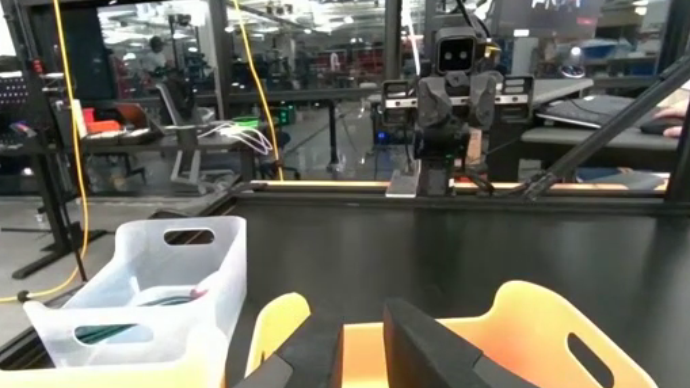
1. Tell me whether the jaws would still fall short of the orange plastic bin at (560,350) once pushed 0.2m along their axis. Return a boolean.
false
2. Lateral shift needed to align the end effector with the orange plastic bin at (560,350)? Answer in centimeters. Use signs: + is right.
13.7
